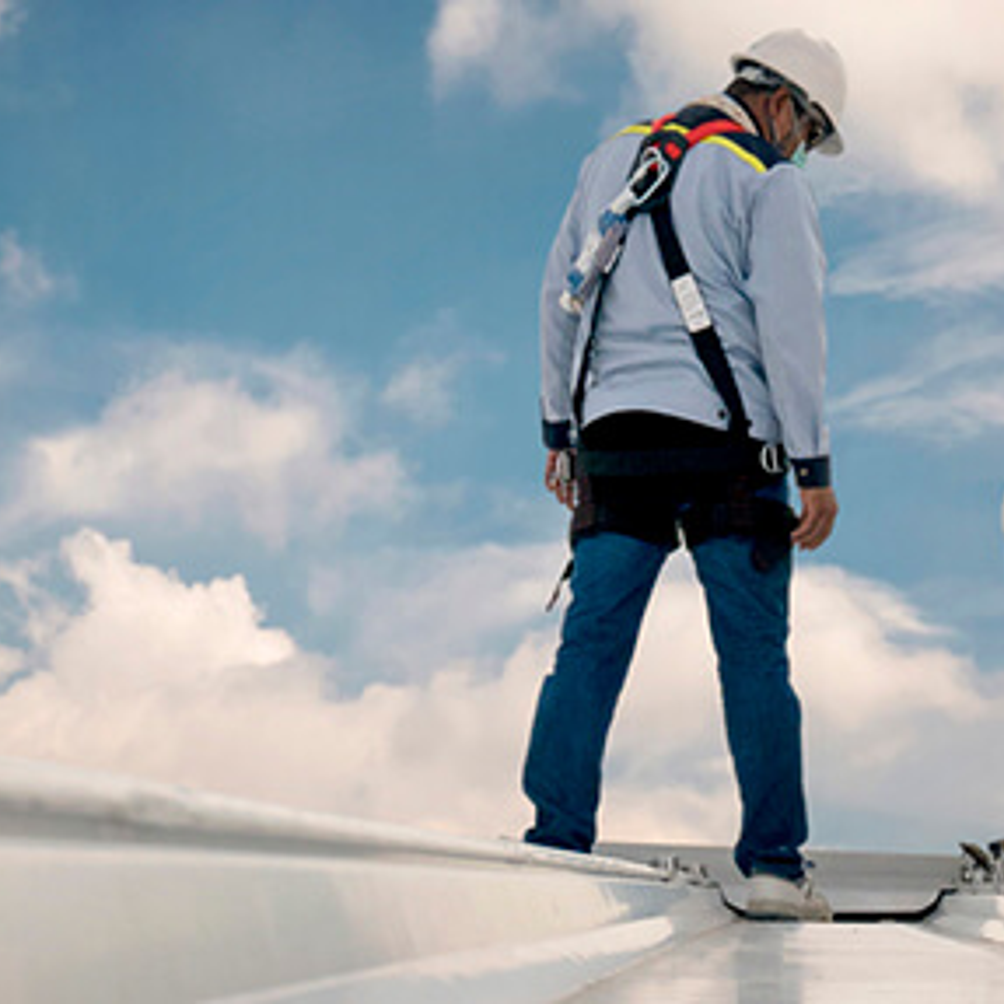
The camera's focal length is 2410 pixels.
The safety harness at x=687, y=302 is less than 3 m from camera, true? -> no
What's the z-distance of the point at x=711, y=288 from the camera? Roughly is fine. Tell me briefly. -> Close to 4.9 m.
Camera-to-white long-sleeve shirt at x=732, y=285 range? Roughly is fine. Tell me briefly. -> Around 4.9 m.
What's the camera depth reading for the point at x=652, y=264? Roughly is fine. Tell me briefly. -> 4.9 m, roughly.
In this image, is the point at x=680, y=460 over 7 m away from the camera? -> no
